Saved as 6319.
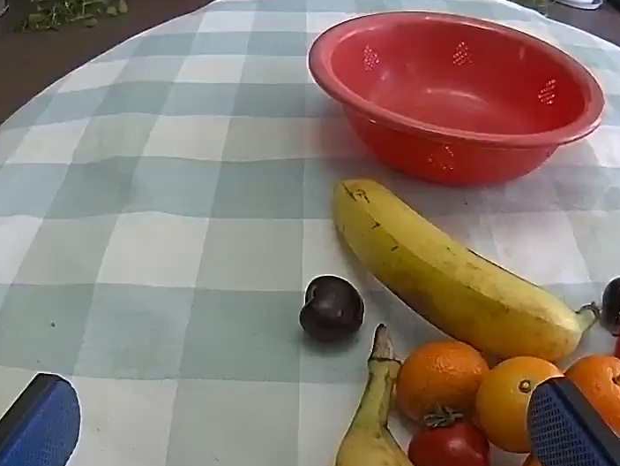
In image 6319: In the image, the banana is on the right.
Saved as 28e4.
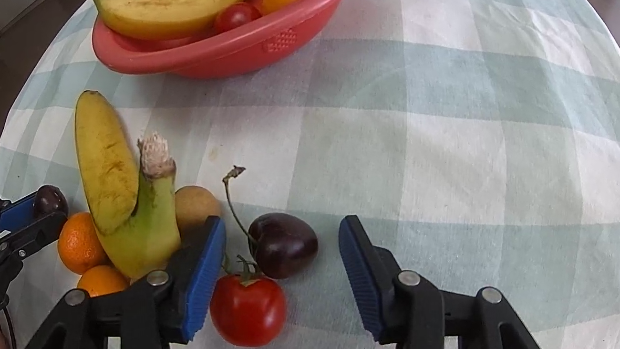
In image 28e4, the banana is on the left.
